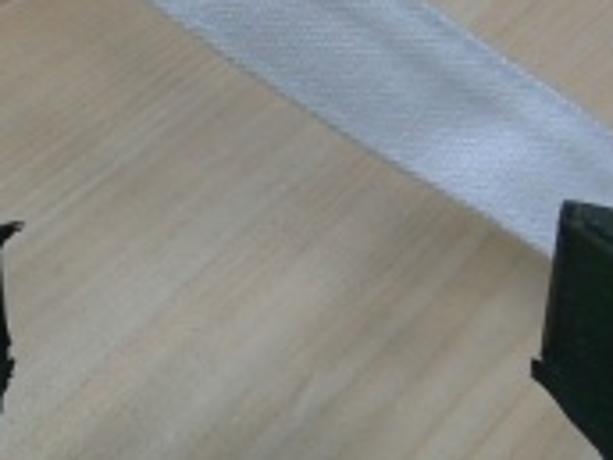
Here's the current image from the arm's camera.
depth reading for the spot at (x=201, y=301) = 15 cm
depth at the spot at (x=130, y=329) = 14 cm
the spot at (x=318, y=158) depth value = 17 cm
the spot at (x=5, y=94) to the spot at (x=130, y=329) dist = 7 cm
